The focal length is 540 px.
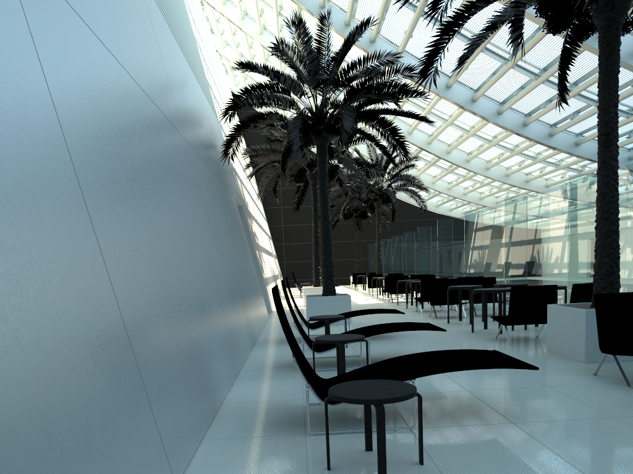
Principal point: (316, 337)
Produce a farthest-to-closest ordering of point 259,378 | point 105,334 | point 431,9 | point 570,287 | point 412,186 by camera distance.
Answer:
point 412,186 → point 570,287 → point 431,9 → point 259,378 → point 105,334

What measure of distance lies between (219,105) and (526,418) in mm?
16812

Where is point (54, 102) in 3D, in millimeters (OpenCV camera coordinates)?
(-1458, -1310, 3001)

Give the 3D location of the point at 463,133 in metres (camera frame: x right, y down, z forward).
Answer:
(6.02, -8.32, 22.00)

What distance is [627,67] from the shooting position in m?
12.1

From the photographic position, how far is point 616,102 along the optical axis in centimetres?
664

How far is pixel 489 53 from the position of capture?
48.7ft

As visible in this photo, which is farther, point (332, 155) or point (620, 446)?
point (332, 155)

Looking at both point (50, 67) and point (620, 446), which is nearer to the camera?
point (50, 67)

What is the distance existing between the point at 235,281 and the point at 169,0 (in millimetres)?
6295

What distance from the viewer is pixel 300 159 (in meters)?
10.5

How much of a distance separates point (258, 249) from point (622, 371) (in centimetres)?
1424

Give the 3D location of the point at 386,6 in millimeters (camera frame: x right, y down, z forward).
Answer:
(1962, -9261, 15071)

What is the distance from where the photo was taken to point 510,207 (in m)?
11.9

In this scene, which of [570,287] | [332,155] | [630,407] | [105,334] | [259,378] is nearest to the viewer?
[105,334]

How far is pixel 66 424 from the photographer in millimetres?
2157

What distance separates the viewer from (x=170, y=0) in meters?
11.3

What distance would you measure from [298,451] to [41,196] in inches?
89.9

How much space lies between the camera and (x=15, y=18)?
2.77 metres

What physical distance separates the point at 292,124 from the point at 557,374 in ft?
24.6

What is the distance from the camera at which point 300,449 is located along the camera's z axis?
12.7ft

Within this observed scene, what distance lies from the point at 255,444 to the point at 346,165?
13455 millimetres

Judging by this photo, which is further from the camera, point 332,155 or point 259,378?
point 332,155
